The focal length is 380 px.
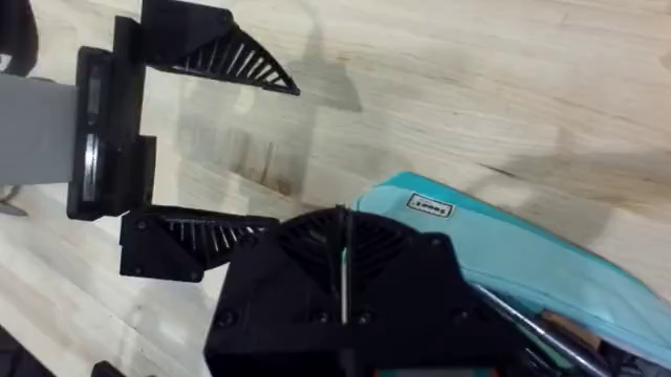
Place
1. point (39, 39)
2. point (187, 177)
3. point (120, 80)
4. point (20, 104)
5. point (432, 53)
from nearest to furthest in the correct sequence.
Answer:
point (20, 104) < point (120, 80) < point (432, 53) < point (187, 177) < point (39, 39)

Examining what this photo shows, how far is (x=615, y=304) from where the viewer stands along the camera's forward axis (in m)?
0.235

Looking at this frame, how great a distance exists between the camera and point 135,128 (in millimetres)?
244

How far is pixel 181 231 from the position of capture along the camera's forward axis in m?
0.256

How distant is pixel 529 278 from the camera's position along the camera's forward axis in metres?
0.250

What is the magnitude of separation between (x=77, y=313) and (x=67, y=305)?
22 millimetres

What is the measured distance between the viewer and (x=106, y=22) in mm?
504

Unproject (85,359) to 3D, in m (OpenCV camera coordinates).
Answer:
(-0.331, 0.231, 0.498)

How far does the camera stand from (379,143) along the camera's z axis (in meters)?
0.351

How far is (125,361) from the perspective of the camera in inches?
18.50

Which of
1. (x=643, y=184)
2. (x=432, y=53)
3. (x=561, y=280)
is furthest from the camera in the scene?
(x=432, y=53)

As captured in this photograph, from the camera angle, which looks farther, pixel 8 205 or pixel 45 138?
pixel 8 205

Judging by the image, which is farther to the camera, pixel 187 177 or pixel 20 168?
pixel 187 177

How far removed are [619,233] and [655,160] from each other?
56 mm

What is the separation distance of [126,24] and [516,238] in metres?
0.284

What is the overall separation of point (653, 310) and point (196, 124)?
0.435 meters

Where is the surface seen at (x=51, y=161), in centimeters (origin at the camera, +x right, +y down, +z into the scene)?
(-15.8, -1.2, 21.0)

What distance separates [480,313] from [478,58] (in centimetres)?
26.1

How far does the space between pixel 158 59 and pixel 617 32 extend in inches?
12.60

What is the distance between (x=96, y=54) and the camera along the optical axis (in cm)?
21.5

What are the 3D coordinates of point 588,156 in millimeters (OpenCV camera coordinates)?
(185, -20, 286)

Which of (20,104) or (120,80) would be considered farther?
(120,80)

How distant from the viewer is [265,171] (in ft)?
1.306
